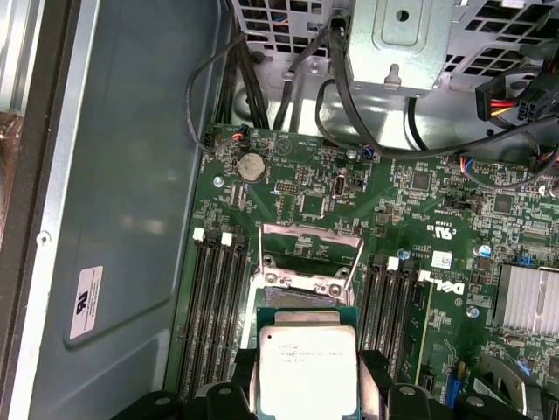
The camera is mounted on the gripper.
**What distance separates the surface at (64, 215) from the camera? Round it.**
Looks like 11 cm.

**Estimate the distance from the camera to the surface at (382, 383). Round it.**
11 cm, roughly.

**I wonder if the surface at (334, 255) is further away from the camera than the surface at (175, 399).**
Yes

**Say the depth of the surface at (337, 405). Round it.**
14 cm or so.

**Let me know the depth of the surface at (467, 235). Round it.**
Roughly 24 cm from the viewpoint.

